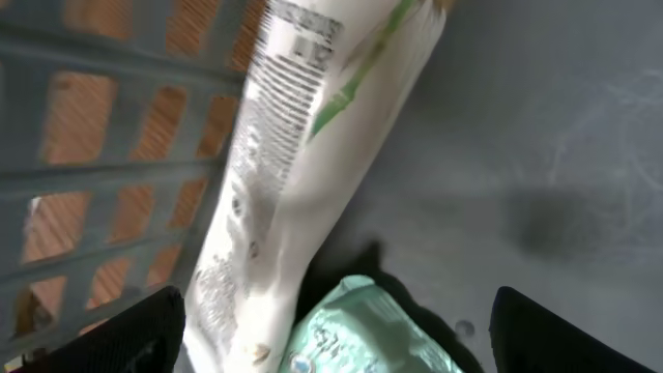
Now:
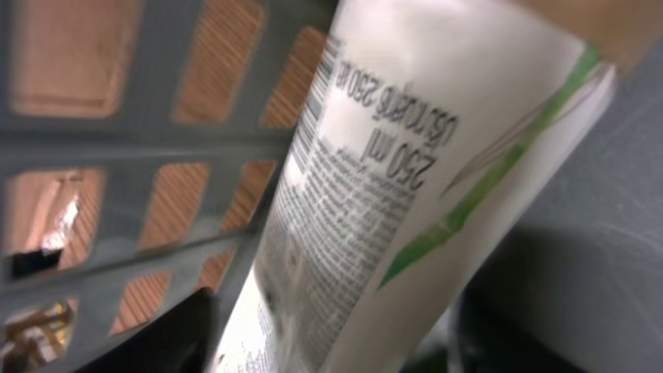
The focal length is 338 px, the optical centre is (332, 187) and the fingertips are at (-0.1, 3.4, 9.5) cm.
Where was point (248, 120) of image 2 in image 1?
[216, 60]
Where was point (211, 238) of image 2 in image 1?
[189, 161]
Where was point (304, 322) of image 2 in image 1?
[260, 184]
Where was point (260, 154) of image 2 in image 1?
[224, 90]
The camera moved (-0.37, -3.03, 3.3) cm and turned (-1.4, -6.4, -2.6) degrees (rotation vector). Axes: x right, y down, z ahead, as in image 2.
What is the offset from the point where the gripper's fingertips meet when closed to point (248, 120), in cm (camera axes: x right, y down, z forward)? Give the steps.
Same point in image 1: (216, 60)
Lens distortion: small
With the camera's turn undone = (216, 60) rotated by (1.4, 6.4, 2.6) degrees = (262, 50)
Shift in y = 50 - 120 = -70 px
Pixels from centre = 50 - 187 = -137 px
Depth = (focal length × move down - pixels from centre × move ahead) / shift = (338 × (-3.03) - (-137) × 3.3) / (-70) = (-1024.14 - (-452.1)) / (-70) = -572.04 / (-70) = 8.2 cm
Right of the camera = (x - centre x) × depth / focal length = (248 - 332) × 8.2 / 338 = -2.0 cm
Down from the camera = (y - centre y) × depth / focal length = (120 - 187) × 8.2 / 338 = -1.6 cm
Offset = (right, down, depth) - fingertips = (-2.0, -1.6, 8.2) - (-0.1, 3.4, 9.5) = (-1.9, -5.0, -1.3) cm
If I closed now, would that point be between the fingertips? no
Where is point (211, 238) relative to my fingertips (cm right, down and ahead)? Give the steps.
Same point in image 1: (189, 161)
Lens distortion: small
With the camera's turn undone = (189, 161) rotated by (1.4, 6.4, 2.6) degrees = (233, 148)
Shift in y = 148 - 238 = -90 px
Pixels from centre = 148 - 187 = -39 px
Depth = (focal length × move down - pixels from centre × move ahead) / shift = (338 × (-3.03) - (-39) × 3.3) / (-90) = (-1024.14 - (-128.7)) / (-90) = -895.44 / (-90) = 9.9 cm
Right of the camera = (x - centre x) × depth / focal length = (211 - 332) × 9.9 / 338 = -3.5 cm
Down from the camera = (y - centre y) × depth / focal length = (238 - 187) × 9.9 / 338 = 1.5 cm
Offset = (right, down, depth) - fingertips = (-3.5, 1.5, 9.9) - (-0.1, 3.4, 9.5) = (-3.4, -1.9, 0.4) cm
If I closed now, would that point be between the fingertips? maybe
